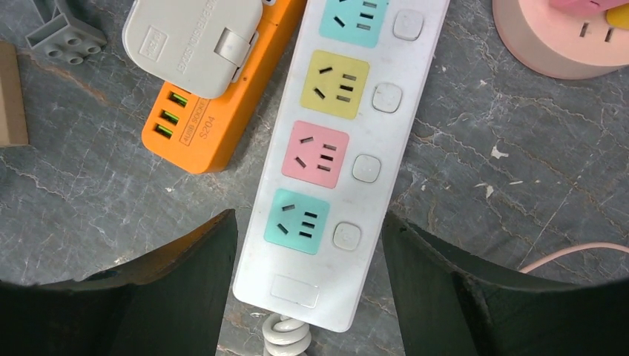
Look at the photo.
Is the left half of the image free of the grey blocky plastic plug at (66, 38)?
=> no
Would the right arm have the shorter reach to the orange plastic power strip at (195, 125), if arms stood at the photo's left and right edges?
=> no
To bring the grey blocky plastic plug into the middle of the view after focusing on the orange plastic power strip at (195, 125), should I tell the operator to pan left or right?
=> left
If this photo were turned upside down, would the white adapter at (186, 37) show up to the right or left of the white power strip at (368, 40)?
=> right
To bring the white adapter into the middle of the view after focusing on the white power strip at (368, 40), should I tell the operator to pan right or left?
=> left
